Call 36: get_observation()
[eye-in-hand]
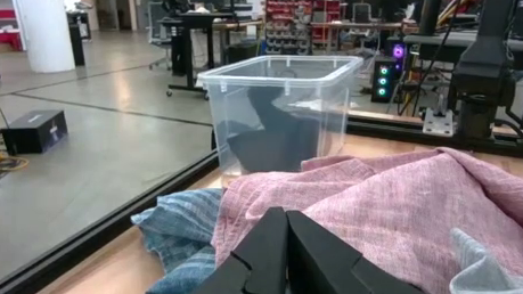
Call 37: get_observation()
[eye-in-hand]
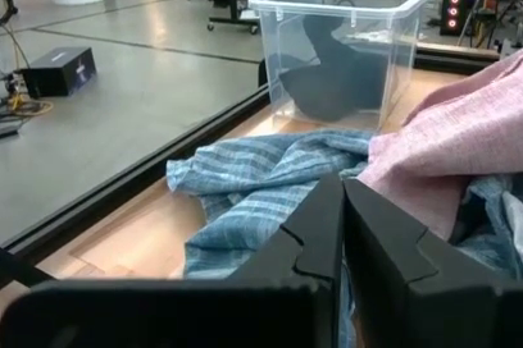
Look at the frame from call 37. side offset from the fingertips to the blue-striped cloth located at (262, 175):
4.7 centimeters to the left
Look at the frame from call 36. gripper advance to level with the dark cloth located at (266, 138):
37.9 centimeters
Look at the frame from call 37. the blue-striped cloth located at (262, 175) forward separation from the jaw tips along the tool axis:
22.9 centimeters
